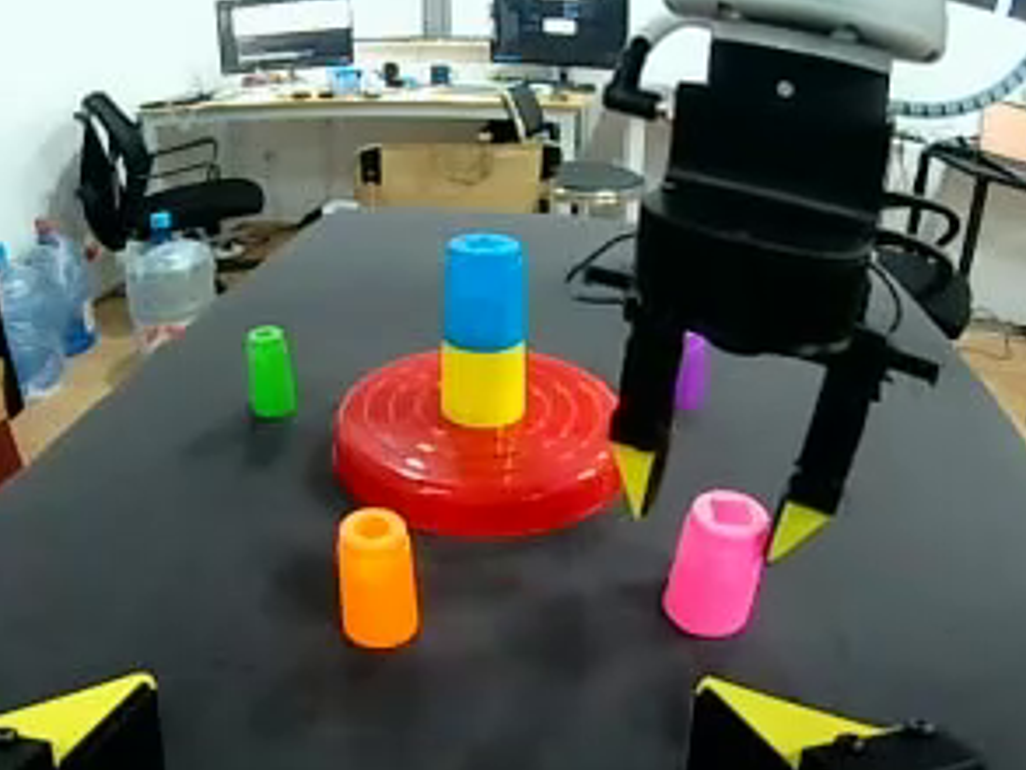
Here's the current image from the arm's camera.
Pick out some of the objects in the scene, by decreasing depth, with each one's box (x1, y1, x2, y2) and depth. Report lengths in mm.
black office chair: [77, 91, 266, 252]; 2417 mm
plastic water bottle: [126, 214, 217, 354]; 2130 mm
yellow block: [441, 346, 529, 430]; 399 mm
red round plate: [333, 354, 620, 539]; 392 mm
blue block: [445, 234, 529, 354]; 371 mm
orange cup: [336, 508, 420, 651]; 292 mm
pink cup: [662, 490, 770, 640]; 289 mm

